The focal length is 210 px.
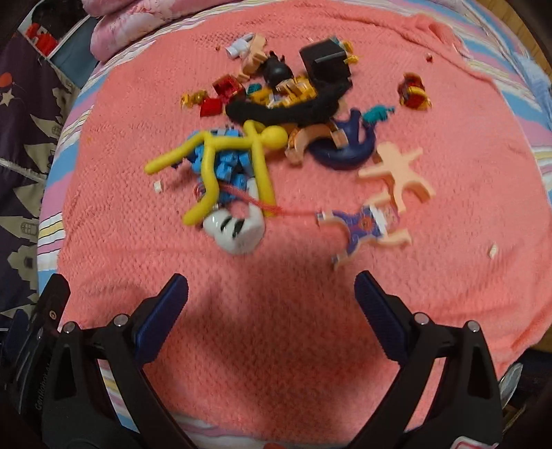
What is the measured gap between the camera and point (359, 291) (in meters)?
0.104

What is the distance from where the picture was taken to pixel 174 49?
252 mm

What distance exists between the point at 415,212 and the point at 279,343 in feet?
0.517

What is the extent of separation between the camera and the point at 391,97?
190 mm

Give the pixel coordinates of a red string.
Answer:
(276, 209)

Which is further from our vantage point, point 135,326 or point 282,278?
point 282,278

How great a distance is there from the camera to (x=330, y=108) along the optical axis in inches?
5.99

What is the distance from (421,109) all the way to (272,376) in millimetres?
309

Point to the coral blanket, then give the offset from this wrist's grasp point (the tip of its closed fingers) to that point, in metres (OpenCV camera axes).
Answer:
(276, 328), offset (0.001, 0.047, 0.018)

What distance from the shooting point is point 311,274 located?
16.0 centimetres

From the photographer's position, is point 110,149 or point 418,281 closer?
point 418,281

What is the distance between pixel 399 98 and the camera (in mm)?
189

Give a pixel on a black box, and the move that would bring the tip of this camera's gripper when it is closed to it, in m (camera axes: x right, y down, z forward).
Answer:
(326, 60), offset (0.052, -0.195, 0.037)

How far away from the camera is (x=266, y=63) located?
20.2 cm

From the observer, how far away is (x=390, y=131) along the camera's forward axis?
0.182 m

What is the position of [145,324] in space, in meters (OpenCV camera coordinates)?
(-0.050, 0.042, 0.065)

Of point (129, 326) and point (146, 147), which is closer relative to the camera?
point (129, 326)

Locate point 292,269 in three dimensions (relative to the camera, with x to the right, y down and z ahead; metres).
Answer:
(0.015, 0.040, 0.164)

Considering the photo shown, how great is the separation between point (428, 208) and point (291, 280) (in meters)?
0.140

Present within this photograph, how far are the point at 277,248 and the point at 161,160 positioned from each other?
0.125 meters
